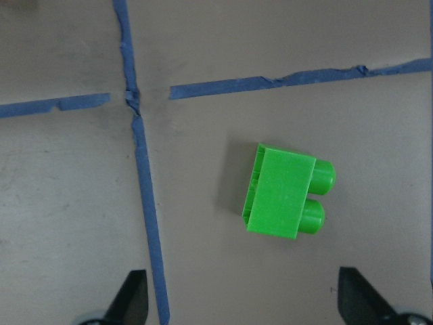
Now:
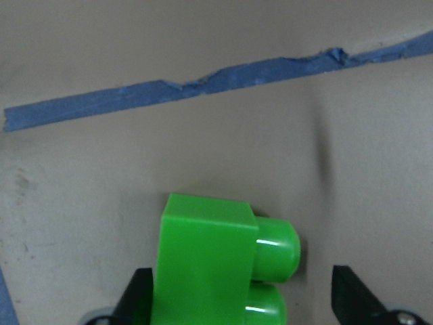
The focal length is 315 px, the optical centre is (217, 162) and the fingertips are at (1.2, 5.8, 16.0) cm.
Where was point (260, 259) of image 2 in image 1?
[313, 179]
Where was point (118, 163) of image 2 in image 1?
[231, 122]
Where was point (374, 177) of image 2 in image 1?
[378, 142]
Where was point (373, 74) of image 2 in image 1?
[381, 81]
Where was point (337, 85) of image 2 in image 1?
[360, 86]
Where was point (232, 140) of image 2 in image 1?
[298, 114]
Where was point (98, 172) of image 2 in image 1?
[219, 126]
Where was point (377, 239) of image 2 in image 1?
[378, 180]
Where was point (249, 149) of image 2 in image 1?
[308, 120]
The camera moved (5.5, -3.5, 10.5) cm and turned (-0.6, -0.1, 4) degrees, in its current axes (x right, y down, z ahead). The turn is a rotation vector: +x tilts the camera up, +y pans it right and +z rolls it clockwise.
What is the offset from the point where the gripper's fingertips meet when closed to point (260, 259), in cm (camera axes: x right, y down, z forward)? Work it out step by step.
Match in image 1: (313, 179)
Lens distortion: small
Without the rotation = (313, 179) rotated by (0.6, 0.1, -4) degrees = (314, 169)
Parallax in y = 169 - 259 = -90 px
Pixels from centre = 169 - 162 = 7 px
Depth = (focal length * move down - pixels from centre * move ahead) / parallax = (315 * (-3.5) - 7 * 10.5) / (-90) = (-1102.5 - 73.5) / (-90) = -1176 / (-90) = 13.1 cm
Right of the camera = (x - centre x) * depth / focal length = (260 - 217) * 13.1 / 315 = 1.8 cm
Down from the camera = (y - centre y) * depth / focal length = (259 - 162) * 13.1 / 315 = 4.0 cm
Offset = (right, down, depth) - fingertips = (1.8, 4.0, 13.1) - (1.2, 5.8, 16.0) = (0.6, -1.8, -2.9) cm
Between the fingers? no
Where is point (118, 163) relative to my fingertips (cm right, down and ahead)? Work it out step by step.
Match in image 1: (231, 122)
Lens distortion: small
Without the rotation = (231, 122) rotated by (0.6, 0.1, -4) degrees = (229, 118)
Parallax in x = 229 - 118 = 111 px
Pixels from centre = 229 - 217 = 12 px
Depth = (focal length * move right - pixels from centre * move ahead) / parallax = (315 * 5.5 - 12 * 10.5) / 111 = (1732.5 - 126) / 111 = 1606.5 / 111 = 14.5 cm
Right of the camera = (x - centre x) * depth / focal length = (118 - 217) * 14.5 / 315 = -4.6 cm
Down from the camera = (y - centre y) * depth / focal length = (163 - 162) * 14.5 / 315 = 0.0 cm
Offset = (right, down, depth) - fingertips = (-4.6, 0.0, 14.5) - (1.2, 5.8, 16.0) = (-5.8, -5.8, -1.5) cm
Between the fingers? no
